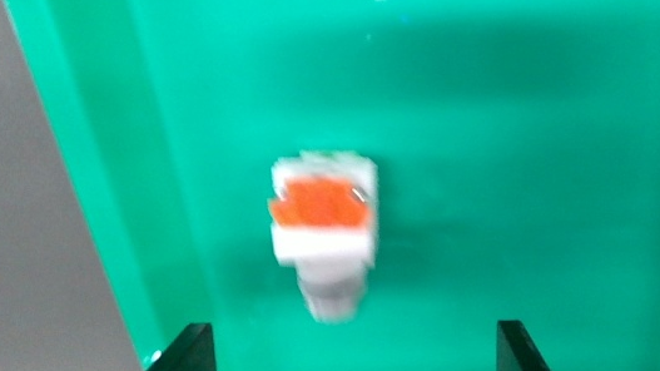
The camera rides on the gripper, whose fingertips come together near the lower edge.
Along the gripper's forward direction, how far do the fingertips have left to the green tray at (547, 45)? 24 millimeters
Can you confirm the green tray lies to the right of the end effector? yep
Say whether I should move up or down, in my camera's view, to point at the green tray. up
